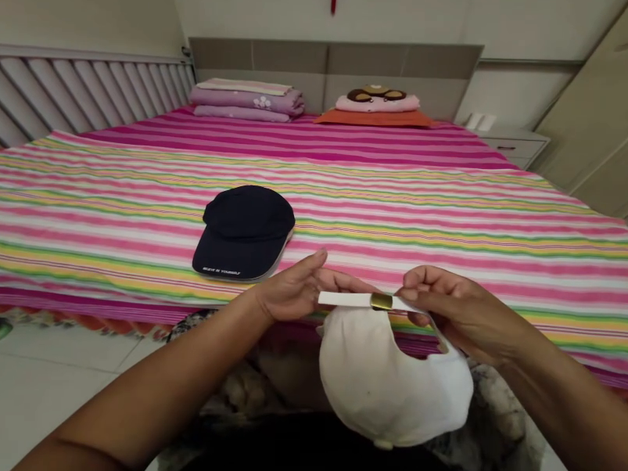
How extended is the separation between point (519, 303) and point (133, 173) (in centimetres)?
109.4

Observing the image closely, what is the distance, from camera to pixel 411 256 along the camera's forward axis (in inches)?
20.28

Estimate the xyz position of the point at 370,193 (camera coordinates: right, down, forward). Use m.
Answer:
(0.164, -0.164, 0.710)

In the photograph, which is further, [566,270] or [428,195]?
[428,195]

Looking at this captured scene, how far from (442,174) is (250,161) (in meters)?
0.705

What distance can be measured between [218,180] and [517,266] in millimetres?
814

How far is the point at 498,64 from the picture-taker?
146.6 cm

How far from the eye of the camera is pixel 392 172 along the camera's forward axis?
34.12 inches

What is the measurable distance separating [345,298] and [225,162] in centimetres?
85.3

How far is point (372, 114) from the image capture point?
4.962ft

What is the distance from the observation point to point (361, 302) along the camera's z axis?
24.5cm

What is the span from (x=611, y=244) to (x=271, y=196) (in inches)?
30.73

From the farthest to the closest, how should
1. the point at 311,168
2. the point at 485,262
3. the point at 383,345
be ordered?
the point at 311,168, the point at 485,262, the point at 383,345

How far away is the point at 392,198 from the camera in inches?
27.80

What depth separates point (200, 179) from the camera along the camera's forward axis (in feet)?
2.483

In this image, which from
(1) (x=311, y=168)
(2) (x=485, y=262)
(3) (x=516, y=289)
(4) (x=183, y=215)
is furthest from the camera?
(1) (x=311, y=168)

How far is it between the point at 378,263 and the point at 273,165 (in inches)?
25.00

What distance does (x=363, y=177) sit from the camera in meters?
0.822

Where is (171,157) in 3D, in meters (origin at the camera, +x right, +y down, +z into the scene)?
(-0.544, -0.397, 0.915)

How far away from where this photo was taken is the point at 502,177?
2.823 ft

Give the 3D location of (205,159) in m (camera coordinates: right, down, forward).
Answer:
(-0.410, -0.382, 0.905)

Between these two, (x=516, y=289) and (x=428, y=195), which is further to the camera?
(x=428, y=195)

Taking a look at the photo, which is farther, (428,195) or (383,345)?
(428,195)
